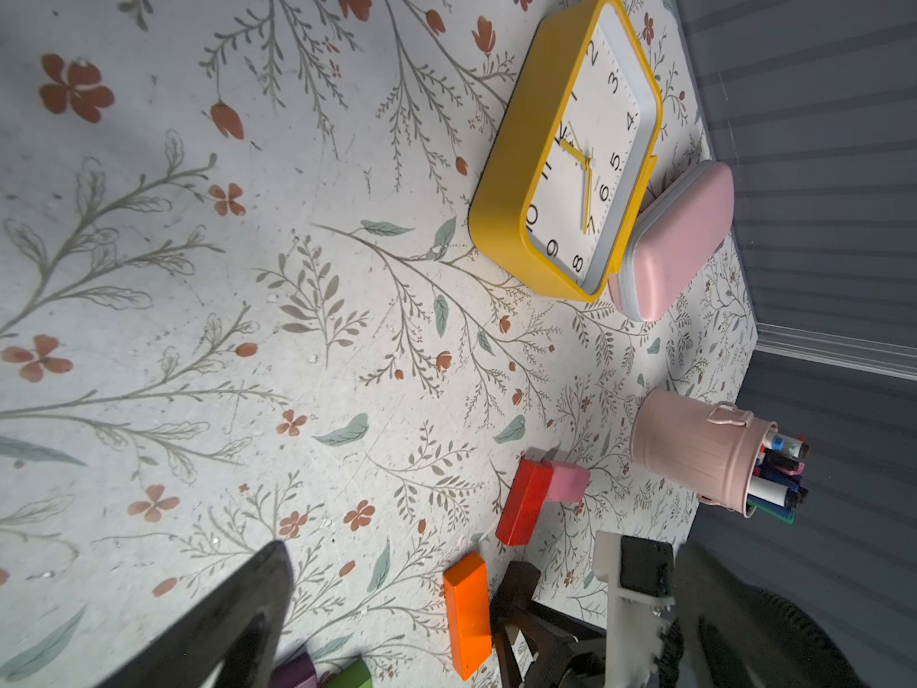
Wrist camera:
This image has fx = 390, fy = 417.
Operator: To get my fingers lined up with the small rectangular building block near (529, 491), which way and how far do I move sideways in meters? Roughly is fine. Just the number. Positive means right.
Robot: 0.03
Operator: How far laterally do the gripper fingers have to travel to be aligned with the pink block near (571, 476) in meters? Roughly is fine. Just the number. Count right as positive.
Robot: 0.07
Operator: How far is the small rectangular building block near (529, 491) beyond where the jaws currently end, along the gripper axis in meters? Roughly is fine. Just the number.
Robot: 0.15
Operator: By how much should the gripper move forward to bring its tips level with the pink block near (571, 476) in meters? Roughly is fine. Just the number.
Robot: 0.18
